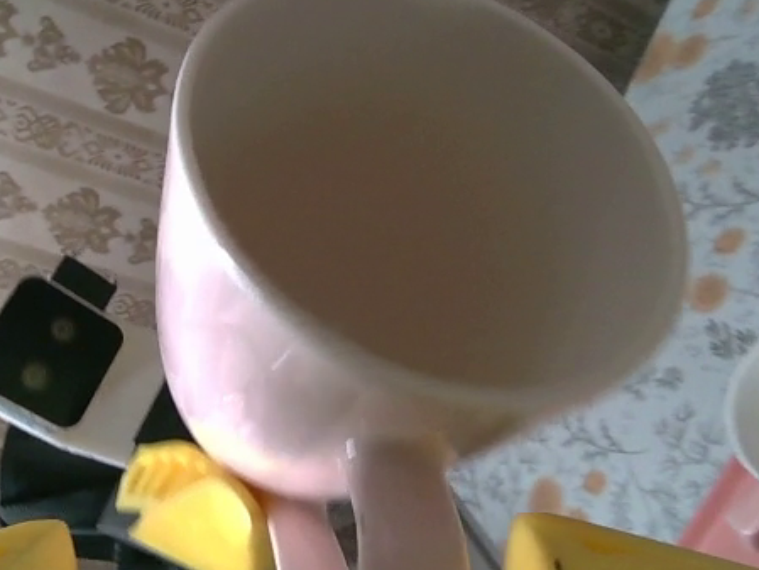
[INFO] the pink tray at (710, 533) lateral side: right
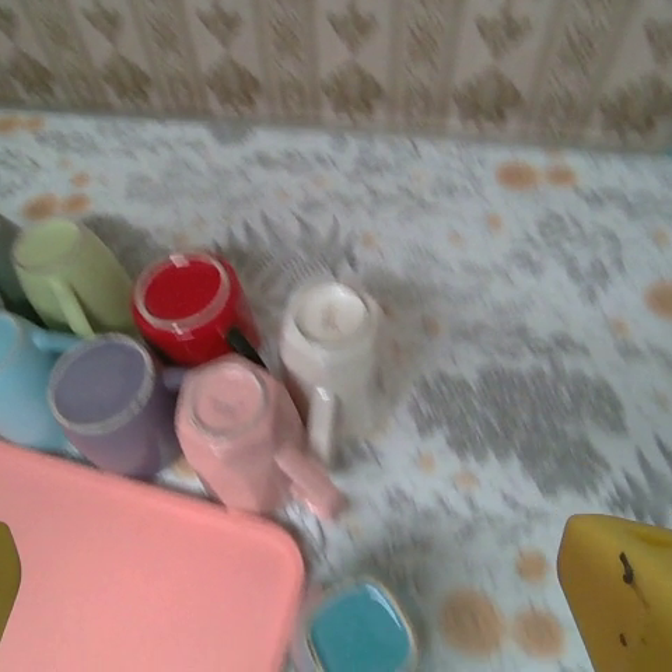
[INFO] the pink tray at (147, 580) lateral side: left
